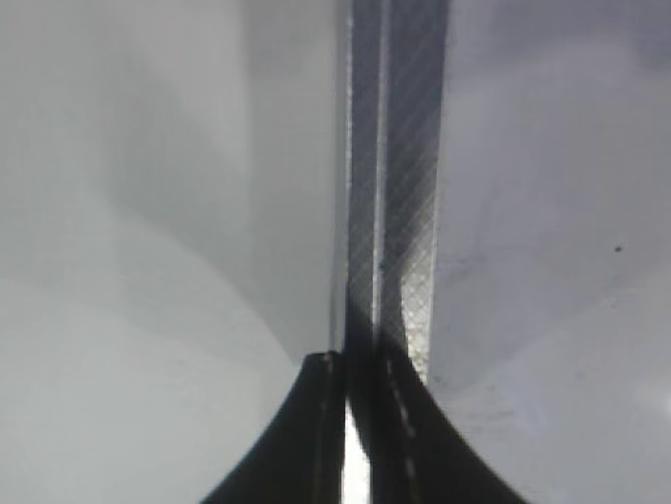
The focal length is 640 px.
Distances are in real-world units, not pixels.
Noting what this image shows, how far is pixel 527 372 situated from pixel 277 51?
0.252 ft

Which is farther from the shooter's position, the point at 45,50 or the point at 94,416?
the point at 94,416

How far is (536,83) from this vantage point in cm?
10.7

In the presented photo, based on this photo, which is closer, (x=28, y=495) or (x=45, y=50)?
(x=45, y=50)

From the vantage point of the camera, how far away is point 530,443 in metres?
0.133

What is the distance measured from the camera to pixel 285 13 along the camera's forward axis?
0.105 m

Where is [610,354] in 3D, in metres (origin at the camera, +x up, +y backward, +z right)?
(-0.020, -0.128, 0.054)

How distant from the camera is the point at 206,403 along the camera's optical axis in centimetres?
13.1

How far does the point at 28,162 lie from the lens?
11.1 centimetres

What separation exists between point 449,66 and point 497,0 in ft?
0.040

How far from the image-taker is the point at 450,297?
120mm

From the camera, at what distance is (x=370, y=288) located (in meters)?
0.119

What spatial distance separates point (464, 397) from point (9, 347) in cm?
8.7

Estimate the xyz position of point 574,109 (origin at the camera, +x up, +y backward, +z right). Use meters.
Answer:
(0.024, -0.109, 0.041)

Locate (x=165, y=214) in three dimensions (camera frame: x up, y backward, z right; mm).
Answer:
(7, -116, -31)

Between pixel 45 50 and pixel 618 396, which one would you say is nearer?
pixel 45 50

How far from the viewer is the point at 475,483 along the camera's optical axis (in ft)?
0.254

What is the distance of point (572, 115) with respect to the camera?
10.9 centimetres

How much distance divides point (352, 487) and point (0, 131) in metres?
0.094

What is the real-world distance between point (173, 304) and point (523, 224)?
67mm
